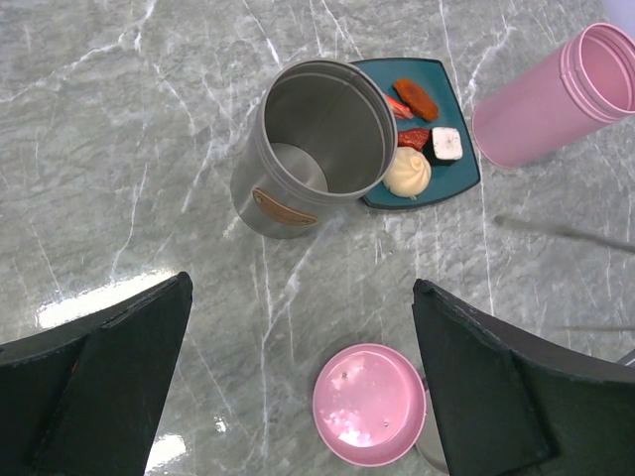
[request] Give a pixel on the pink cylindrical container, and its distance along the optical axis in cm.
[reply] (540, 105), 43 cm
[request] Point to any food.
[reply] (416, 99)
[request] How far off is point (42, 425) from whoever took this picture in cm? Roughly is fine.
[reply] 7 cm
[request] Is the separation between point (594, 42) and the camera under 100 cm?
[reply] Yes
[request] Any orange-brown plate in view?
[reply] No
